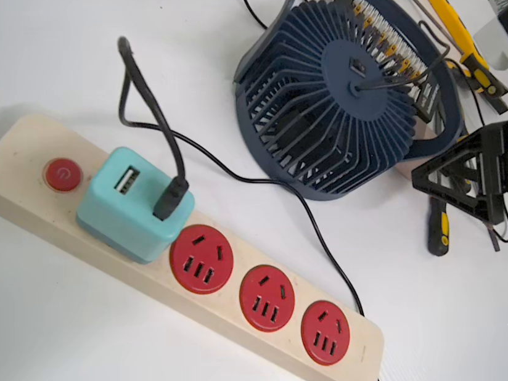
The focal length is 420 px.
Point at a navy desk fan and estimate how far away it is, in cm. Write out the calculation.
Position in the image: (322, 110)
Edge pixels: (256, 42), (445, 150)
Size in pixels = √((445 − 256)² + (150 − 42)²) = 218 px
Actual size ≈ 14.8 cm
Depth = focal length × actual size ÷ size in pixels = 420 × 14.8 ÷ 218 = 28.5 cm
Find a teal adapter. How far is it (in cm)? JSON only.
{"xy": [129, 203], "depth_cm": 17.3}
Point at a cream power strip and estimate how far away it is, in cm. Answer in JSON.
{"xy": [355, 366], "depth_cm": 26.5}
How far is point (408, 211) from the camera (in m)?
0.38
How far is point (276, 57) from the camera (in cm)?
26.9
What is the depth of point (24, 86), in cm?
23.8
